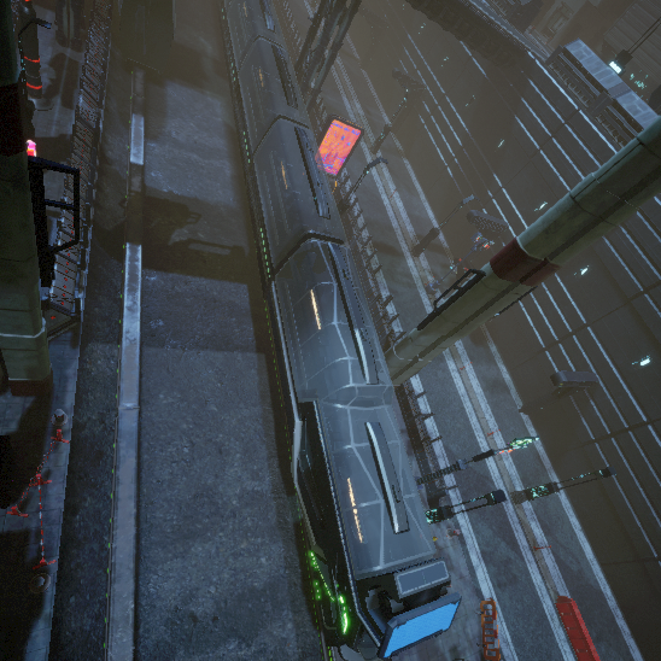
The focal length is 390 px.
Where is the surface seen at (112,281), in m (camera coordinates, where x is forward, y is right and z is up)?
(17.13, -9.42, 2.08)

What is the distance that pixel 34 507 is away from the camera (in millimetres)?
11056

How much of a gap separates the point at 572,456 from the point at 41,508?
83.2 ft

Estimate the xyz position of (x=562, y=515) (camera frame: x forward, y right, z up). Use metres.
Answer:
(21.15, 13.22, -10.54)

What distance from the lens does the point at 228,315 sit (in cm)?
1925

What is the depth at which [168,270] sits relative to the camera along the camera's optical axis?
19010 mm

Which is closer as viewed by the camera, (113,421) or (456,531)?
(113,421)

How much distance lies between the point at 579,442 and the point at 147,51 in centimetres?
3514

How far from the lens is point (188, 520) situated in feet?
44.5

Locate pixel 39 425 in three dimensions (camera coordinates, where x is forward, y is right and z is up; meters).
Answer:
(12.21, -9.09, -2.99)

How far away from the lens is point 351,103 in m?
38.6

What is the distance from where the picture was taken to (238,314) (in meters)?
19.6

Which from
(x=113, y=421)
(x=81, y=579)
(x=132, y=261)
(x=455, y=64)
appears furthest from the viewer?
(x=455, y=64)

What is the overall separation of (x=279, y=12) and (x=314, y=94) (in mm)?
21539

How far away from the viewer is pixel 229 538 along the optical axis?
1384 centimetres

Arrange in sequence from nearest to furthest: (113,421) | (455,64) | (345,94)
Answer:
(113,421) → (455,64) → (345,94)

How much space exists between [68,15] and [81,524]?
27.9 meters

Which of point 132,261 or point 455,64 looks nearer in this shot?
point 132,261

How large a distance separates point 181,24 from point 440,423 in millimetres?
37101

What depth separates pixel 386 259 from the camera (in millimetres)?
26649

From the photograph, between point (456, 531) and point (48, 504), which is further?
point (456, 531)

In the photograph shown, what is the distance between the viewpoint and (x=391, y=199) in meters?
31.7

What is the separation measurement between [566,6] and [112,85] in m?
42.9
